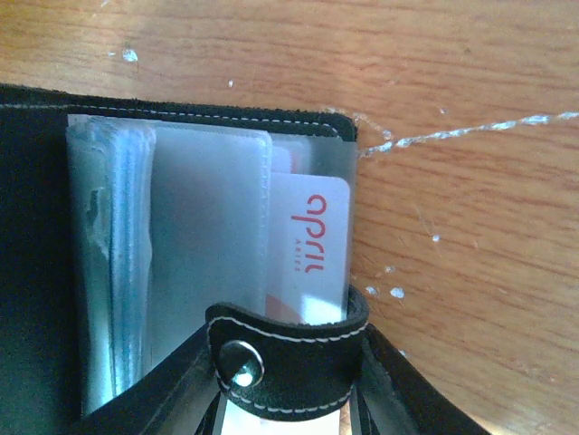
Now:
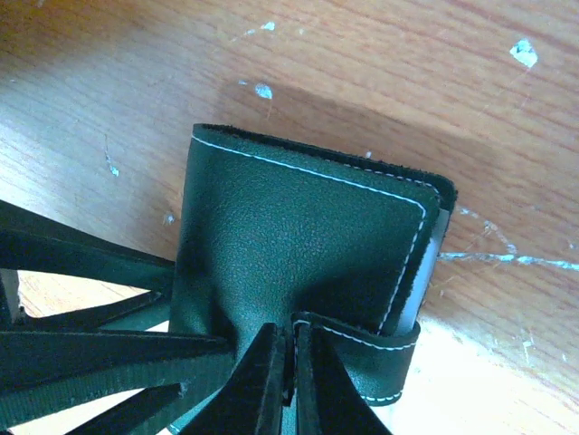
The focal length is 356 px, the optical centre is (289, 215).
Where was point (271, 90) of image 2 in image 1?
[135, 51]
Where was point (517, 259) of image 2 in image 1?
[395, 145]
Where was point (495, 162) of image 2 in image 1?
[343, 48]
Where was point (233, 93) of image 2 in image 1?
[106, 67]
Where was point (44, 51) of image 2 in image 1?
out of view
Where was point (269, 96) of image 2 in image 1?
[135, 58]
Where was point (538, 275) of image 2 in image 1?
[422, 156]
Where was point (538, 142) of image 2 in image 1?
[375, 12]
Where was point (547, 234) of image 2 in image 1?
[415, 106]
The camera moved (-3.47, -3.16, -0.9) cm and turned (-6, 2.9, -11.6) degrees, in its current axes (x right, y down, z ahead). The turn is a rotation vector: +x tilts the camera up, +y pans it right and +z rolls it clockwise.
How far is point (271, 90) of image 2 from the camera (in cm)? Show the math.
Same point in image 1: (135, 51)
Lens distortion: small
Without the rotation = (135, 51) rotated by (6, -2.9, 11.6) degrees = (146, -34)
Shift in x = 146 - 271 = -125 px
Pixels from centre = 146 - 289 = -143 px
Depth = (focal length * move right - pixels from centre * move ahead) / shift = (356 * (-3.47) - (-143) * (-0.9)) / (-125) = (-1235.32 - 128.7) / (-125) = -1364.02 / (-125) = 10.9 cm
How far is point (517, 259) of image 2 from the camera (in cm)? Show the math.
Same point in image 1: (395, 145)
Lens distortion: small
Without the rotation = (395, 145) rotated by (6, -2.9, 11.6) degrees = (394, 128)
Shift in y = 128 - 259 = -131 px
Pixels from centre = 128 - 215 = -87 px
Depth = (focal length * move down - pixels from centre * move ahead) / shift = (356 * (-3.16) - (-87) * (-0.9)) / (-131) = (-1124.96 - 78.3) / (-131) = -1203.26 / (-131) = 9.2 cm
